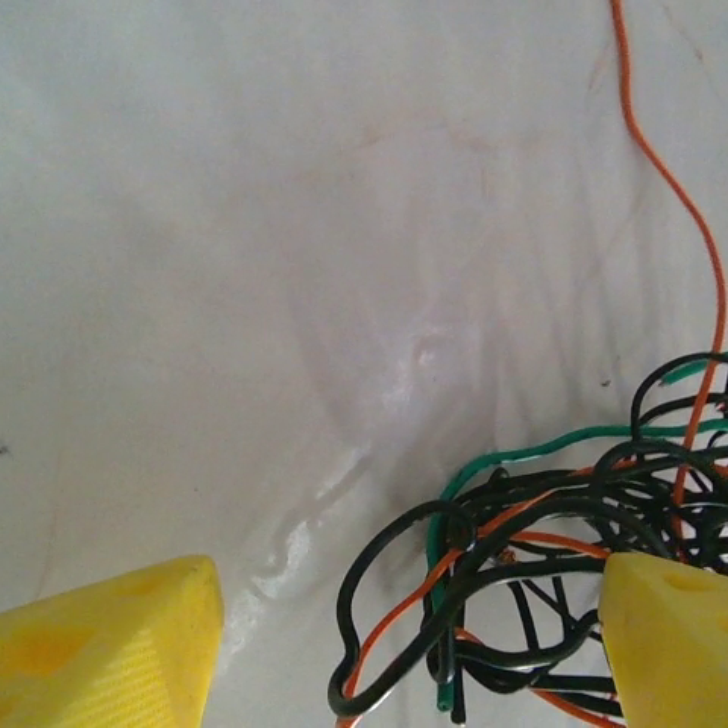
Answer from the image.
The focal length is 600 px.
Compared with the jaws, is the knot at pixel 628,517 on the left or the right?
Right.
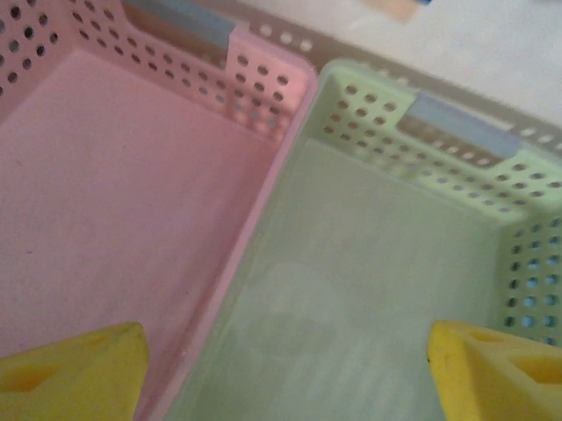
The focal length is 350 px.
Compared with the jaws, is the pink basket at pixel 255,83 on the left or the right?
Left.
